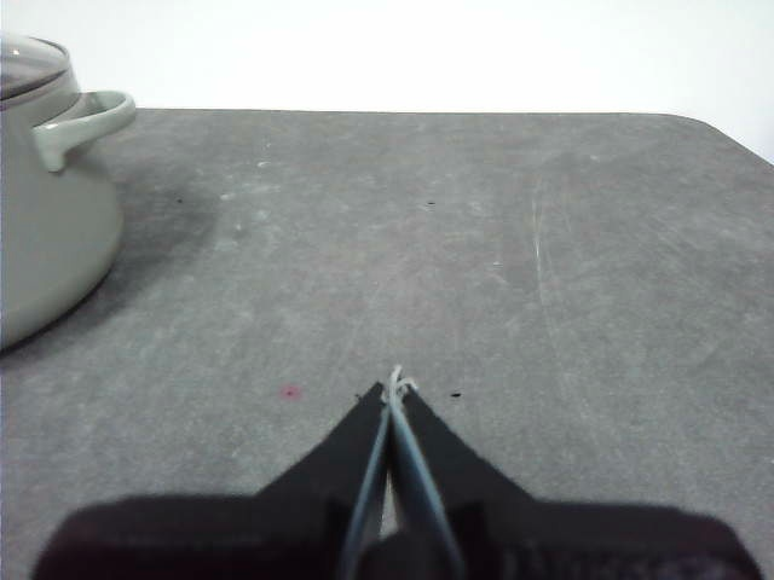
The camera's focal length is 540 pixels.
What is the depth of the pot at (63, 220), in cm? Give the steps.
True size ≈ 14.8 cm
Edge pixels: (67, 56), (67, 309)
Size in pixels = 309 - 56 = 253 px
Distance from the camera = focal length * true size / size in pixels = 540 * 14.8 / 253 = 31.6 cm
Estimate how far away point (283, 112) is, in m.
0.70
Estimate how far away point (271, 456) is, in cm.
25.5
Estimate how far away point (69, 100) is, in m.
0.30
